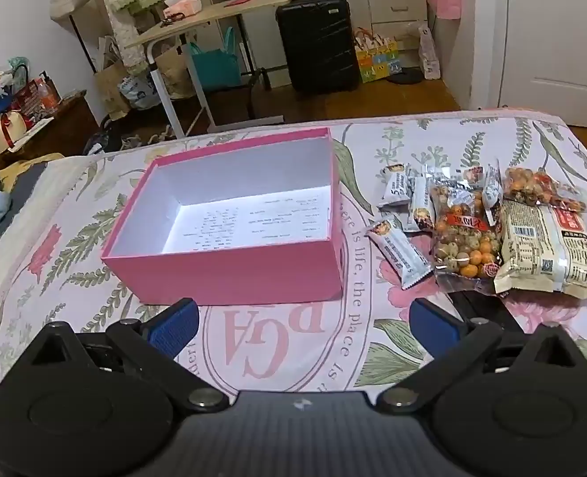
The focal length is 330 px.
[request] What's the range from the camera to the spot at pixel column 268, row 34?
[reply] It's about 61.0 in away.
[request] Is the spot at pixel column 316, row 237 farther from the camera than the spot at pixel column 49, row 221, or is it the other way around?
[reply] That would be the spot at pixel column 49, row 221.
[request] what depth is the spot at pixel column 304, row 214 at
[reply] The spot at pixel column 304, row 214 sits about 19.0 in away.
[request] Work out how far the spot at pixel column 296, row 357 is from the spot at pixel column 228, row 435.
[reply] Somewhere around 12.1 in.
[request] I'd like to know the distance between the spot at pixel column 268, row 34 and the spot at pixel column 304, row 214.
[reply] Best guess: 59.6 in.
[request] distance camera the spot at pixel column 296, row 357
[reply] 13.5 in or so.
